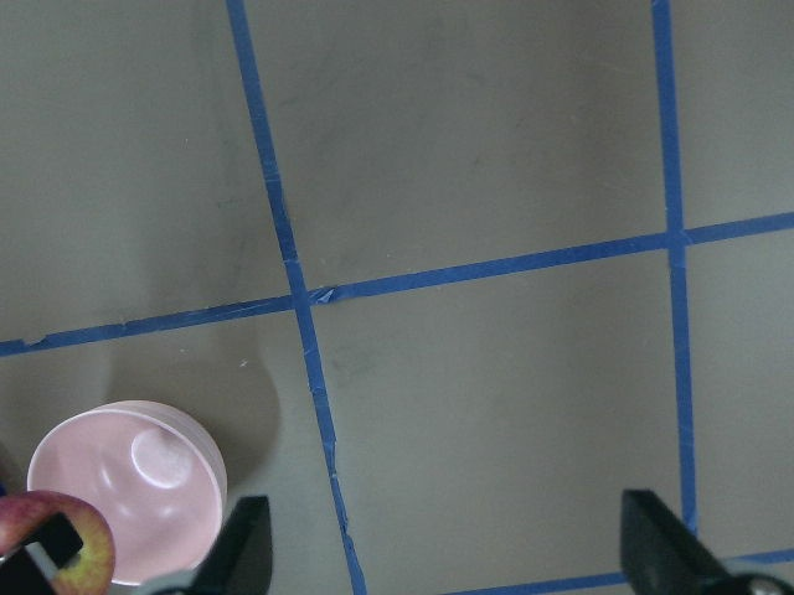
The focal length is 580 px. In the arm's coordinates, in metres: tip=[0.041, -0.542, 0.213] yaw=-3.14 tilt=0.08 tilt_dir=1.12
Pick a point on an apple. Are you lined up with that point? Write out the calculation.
Apple: pixel (87, 575)
Where the gripper would land: (431, 333)
Gap right in the picture ≈ -0.175 m
Gap up in the picture ≈ -0.097 m
Picture right, in the arm's axes = (cos(yaw), sin(yaw)) = (cos(-3.14), sin(-3.14)) = (-1.000, -0.002)
Picture up, in the arm's axes = (-sin(yaw), cos(yaw)) = (0.002, -1.000)
Move = gap right * picture right + gap up * picture up = -0.175 * (-1.000, -0.002) + (-0.097) * (0.002, -1.000) = (0.175, 0.097) m
Goal = tip + move = (0.041, -0.542) + (0.175, 0.097) = (0.216, -0.445) m
Length of the move = sqrt(0.175^2 + 0.097^2) = 0.200 m
Lined up (within 0.02 m)? 0.200 >= 0.02, so no
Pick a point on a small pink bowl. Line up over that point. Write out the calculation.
Small pink bowl: pixel (139, 459)
Where the gripper would land: (431, 333)
Gap right in the picture ≈ -0.202 m
Gap up in the picture ≈ -0.088 m
Picture right, in the arm's axes = (cos(yaw), sin(yaw)) = (cos(-3.14), sin(-3.14)) = (-1.000, -0.002)
Picture up, in the arm's axes = (-sin(yaw), cos(yaw)) = (0.002, -1.000)
Move = gap right * picture right + gap up * picture up = -0.202 * (-1.000, -0.002) + (-0.088) * (0.002, -1.000) = (0.202, 0.088) m
Goal = tip + move = (0.041, -0.542) + (0.202, 0.088) = (0.243, -0.454) m
Length of the move = sqrt(0.202^2 + 0.088^2) = 0.220 m
Lined up before the move (within 0.02 m)? 0.220 >= 0.02, so no
